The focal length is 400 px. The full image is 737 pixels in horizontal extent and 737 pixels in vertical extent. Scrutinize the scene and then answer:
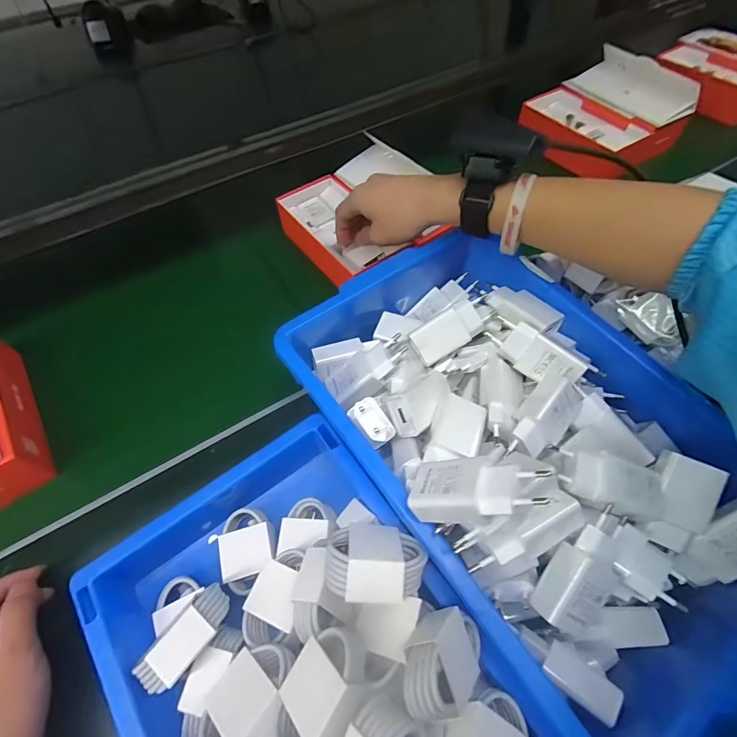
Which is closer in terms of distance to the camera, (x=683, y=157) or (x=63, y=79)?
(x=683, y=157)

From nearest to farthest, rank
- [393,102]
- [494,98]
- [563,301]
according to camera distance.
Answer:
[563,301] → [393,102] → [494,98]

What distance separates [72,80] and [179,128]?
228 mm

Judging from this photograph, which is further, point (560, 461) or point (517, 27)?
point (517, 27)

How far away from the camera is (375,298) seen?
40.7 cm

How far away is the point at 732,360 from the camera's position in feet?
0.75

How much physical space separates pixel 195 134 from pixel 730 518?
4.187 ft

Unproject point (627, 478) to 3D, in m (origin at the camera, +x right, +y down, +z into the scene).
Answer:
(0.179, 0.076, 0.274)

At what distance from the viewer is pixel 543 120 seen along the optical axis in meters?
0.61

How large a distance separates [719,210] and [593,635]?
284 mm

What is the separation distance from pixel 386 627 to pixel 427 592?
4.0cm

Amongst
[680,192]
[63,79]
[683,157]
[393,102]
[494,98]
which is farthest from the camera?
[494,98]

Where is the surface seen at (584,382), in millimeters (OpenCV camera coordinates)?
(187, 12, 344)

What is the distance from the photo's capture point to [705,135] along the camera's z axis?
2.265 ft

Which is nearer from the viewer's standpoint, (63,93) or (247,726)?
(247,726)

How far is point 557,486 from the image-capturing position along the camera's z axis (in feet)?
0.87

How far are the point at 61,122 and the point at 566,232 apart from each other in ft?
3.88

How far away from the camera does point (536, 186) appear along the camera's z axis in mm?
342

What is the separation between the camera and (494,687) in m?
0.24

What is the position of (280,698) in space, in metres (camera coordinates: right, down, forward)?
(-0.050, 0.189, 0.227)

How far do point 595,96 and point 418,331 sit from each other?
0.59m

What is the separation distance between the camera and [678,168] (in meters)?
0.74

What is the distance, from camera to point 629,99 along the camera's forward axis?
23.68 inches
